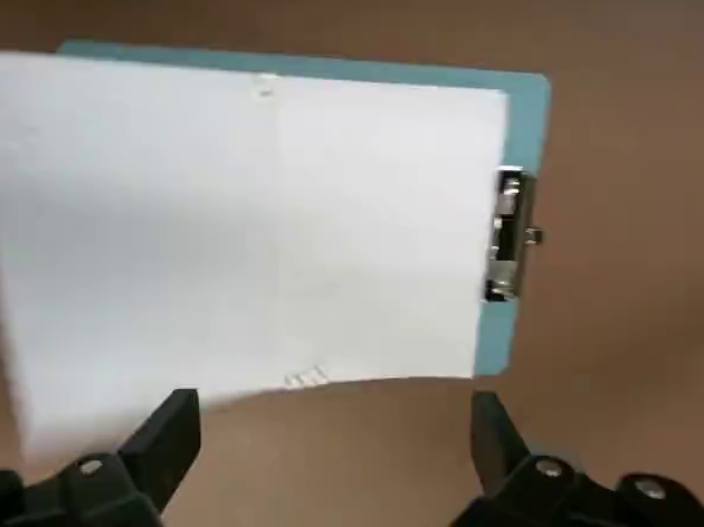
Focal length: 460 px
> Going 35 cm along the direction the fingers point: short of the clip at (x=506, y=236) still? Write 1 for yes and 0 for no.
0
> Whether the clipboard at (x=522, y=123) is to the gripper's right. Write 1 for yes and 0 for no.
1
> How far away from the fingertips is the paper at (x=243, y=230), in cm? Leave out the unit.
18.1
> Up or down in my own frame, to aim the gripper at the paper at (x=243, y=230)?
up
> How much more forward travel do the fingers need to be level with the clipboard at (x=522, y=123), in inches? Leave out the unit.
6.6
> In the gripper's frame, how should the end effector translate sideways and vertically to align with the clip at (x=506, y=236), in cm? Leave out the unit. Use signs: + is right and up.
(10.5, 3.8)
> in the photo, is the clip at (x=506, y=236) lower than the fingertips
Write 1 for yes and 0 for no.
0
